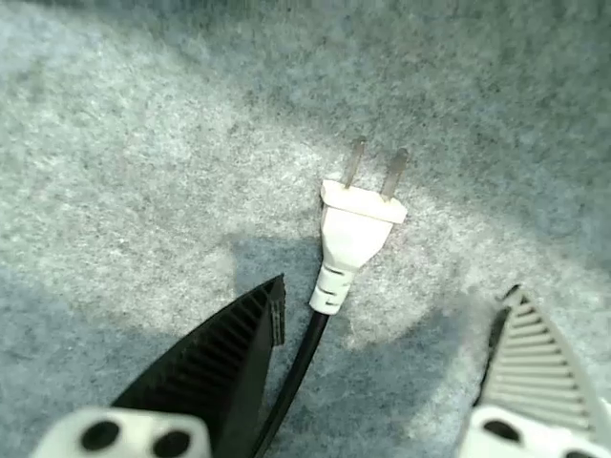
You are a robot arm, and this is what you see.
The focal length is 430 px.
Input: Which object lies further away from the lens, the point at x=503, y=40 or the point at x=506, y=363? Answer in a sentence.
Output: Of the point at x=503, y=40 and the point at x=506, y=363, the one farther from the camera is the point at x=503, y=40.
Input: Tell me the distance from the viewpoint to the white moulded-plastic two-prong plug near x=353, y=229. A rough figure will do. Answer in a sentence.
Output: From the lens, the white moulded-plastic two-prong plug near x=353, y=229 is about 5 in away.
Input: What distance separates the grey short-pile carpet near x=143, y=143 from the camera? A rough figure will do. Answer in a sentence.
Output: From the viewpoint of this photo, the grey short-pile carpet near x=143, y=143 is 5 in away.
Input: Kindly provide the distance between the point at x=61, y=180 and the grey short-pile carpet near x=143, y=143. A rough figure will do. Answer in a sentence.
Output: The direct distance between the point at x=61, y=180 and the grey short-pile carpet near x=143, y=143 works out to 1 in.
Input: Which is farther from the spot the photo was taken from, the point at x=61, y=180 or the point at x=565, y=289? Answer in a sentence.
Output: As for the point at x=61, y=180 and the point at x=565, y=289, the farther away is the point at x=565, y=289.
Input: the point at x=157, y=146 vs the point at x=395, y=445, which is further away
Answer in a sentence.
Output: Measured from the camera, the farther of the point at x=157, y=146 and the point at x=395, y=445 is the point at x=395, y=445.
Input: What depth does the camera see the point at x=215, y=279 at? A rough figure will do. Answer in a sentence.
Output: The distance between the lens and the point at x=215, y=279 is 5 in.
